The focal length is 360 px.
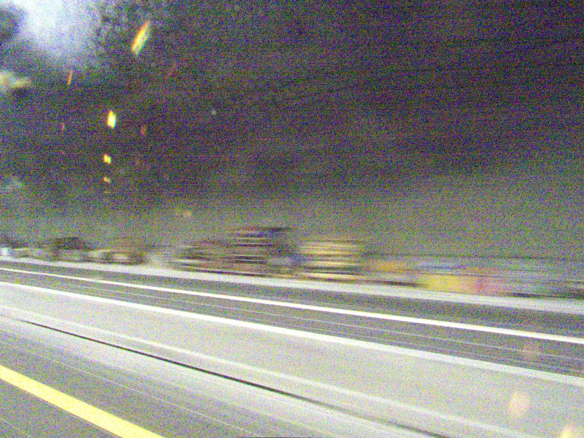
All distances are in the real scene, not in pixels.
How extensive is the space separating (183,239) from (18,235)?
46.5ft

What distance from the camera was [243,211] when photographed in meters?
12.7

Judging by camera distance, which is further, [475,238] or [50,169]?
[50,169]

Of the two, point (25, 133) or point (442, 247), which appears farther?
point (25, 133)

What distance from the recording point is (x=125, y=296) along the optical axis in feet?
25.7

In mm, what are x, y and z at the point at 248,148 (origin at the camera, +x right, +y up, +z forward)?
(-1467, 2242, 11850)

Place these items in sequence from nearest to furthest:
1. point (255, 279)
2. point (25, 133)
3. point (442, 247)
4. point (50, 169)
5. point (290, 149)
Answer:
point (442, 247) → point (255, 279) → point (290, 149) → point (25, 133) → point (50, 169)

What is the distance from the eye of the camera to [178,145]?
516 inches

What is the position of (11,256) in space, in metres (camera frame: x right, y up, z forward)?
(-14.79, -1.91, 18.22)

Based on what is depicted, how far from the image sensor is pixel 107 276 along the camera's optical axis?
1097cm

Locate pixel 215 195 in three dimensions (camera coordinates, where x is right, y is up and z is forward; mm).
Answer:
(-2839, 823, 13224)

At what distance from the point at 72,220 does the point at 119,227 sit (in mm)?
4046

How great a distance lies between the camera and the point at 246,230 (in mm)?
10785

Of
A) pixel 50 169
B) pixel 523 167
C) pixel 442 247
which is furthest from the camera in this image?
pixel 50 169

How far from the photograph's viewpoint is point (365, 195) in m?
10.5

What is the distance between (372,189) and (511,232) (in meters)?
3.52

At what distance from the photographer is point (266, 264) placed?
34.6 feet

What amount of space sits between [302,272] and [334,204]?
225cm

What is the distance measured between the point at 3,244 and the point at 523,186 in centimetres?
2343

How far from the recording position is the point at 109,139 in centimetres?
1439

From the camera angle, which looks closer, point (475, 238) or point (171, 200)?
point (475, 238)

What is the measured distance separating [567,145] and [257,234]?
7.69 metres

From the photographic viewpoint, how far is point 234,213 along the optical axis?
1290 centimetres
